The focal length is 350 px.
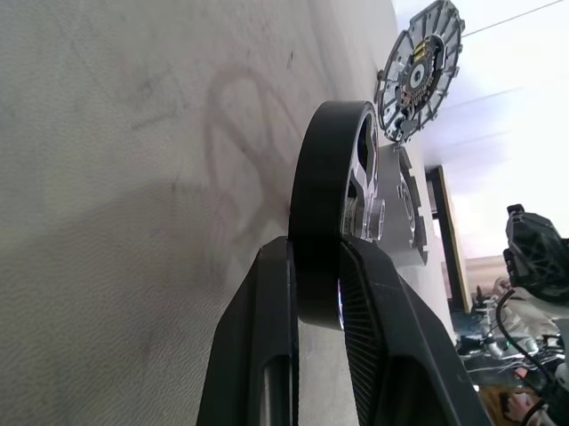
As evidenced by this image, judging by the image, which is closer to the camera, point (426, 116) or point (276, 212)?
point (276, 212)

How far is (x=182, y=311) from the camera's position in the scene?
90mm

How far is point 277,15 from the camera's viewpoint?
0.17 meters

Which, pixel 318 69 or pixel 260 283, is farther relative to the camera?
pixel 318 69

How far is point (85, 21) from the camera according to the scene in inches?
3.12

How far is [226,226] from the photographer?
0.363ft

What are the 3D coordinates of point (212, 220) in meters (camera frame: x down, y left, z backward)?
(0.001, 0.021, -0.106)

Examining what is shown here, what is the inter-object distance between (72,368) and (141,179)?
0.143 ft

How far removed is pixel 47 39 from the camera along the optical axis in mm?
71

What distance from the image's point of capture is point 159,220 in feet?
0.29

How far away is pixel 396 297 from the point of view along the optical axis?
6.6 centimetres

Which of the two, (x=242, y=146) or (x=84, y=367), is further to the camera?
(x=242, y=146)

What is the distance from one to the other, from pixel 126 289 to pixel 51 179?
0.091ft

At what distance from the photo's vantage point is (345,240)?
0.289 feet

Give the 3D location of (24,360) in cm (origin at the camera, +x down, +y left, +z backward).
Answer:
(2.5, 4.5, -6.1)

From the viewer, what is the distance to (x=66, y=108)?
73 mm

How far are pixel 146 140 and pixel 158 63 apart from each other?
0.082ft

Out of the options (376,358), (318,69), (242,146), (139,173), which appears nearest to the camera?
(376,358)

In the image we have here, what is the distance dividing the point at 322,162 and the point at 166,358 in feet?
0.21

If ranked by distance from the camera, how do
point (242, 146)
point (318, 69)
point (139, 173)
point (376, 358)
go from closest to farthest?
point (376, 358) → point (139, 173) → point (242, 146) → point (318, 69)

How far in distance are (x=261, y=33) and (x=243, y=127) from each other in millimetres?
55

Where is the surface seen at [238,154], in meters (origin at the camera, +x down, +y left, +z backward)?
(-0.022, 0.015, -0.124)

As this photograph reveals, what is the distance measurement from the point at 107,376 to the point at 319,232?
0.06 metres
